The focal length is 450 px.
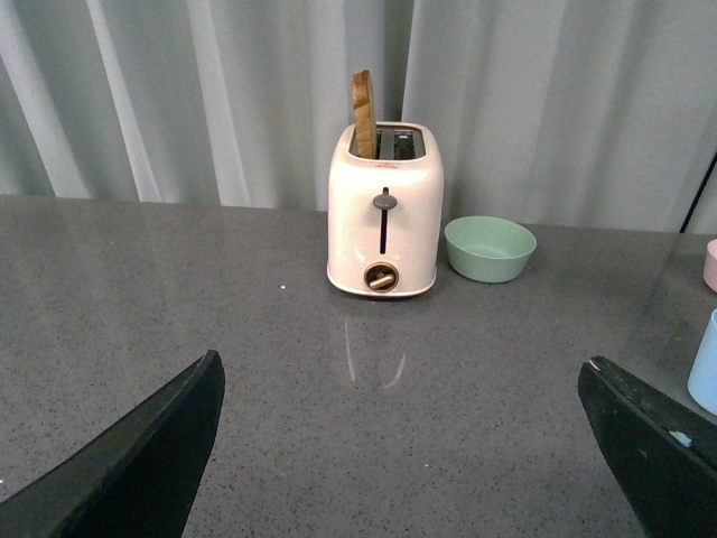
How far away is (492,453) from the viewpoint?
14.36 inches

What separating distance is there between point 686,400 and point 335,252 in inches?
14.92

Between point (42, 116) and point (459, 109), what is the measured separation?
665mm

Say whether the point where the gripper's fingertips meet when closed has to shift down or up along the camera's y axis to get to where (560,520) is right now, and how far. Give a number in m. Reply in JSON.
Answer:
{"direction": "down", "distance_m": 0.154}

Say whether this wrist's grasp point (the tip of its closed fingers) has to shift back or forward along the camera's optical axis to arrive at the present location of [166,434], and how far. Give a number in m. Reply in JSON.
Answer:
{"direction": "back", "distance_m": 0.026}

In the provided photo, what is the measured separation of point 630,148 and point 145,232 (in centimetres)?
76.2

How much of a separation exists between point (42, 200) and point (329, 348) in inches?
27.14

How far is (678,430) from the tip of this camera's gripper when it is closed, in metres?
0.05

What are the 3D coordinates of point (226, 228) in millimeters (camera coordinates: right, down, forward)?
(-213, -76, 724)

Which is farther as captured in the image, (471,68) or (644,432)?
(471,68)

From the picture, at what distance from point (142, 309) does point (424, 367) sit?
33.7 centimetres

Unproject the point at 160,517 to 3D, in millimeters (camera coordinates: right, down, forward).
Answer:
(-34, 41, 76)

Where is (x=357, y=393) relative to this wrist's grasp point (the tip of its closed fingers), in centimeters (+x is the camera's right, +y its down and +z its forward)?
(-0.9, 9.0, 31.8)

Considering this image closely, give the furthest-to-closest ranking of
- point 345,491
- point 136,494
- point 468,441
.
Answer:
point 468,441 → point 345,491 → point 136,494

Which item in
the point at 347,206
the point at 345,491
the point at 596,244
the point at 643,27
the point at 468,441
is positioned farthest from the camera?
the point at 596,244

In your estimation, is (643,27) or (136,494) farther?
(643,27)

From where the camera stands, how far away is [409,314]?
0.53 meters

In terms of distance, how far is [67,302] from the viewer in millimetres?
544

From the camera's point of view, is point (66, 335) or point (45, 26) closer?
point (66, 335)

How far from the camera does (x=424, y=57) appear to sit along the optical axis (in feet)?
2.01

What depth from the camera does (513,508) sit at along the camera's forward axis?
12.78 inches

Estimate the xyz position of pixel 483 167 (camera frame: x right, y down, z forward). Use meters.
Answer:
(0.199, -0.171, 0.710)

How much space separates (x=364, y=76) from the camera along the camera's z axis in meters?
0.51

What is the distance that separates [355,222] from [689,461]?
1.400 ft

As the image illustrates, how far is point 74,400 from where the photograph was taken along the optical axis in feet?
1.34

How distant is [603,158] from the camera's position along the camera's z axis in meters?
0.69

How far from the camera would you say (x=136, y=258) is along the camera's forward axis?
638 millimetres
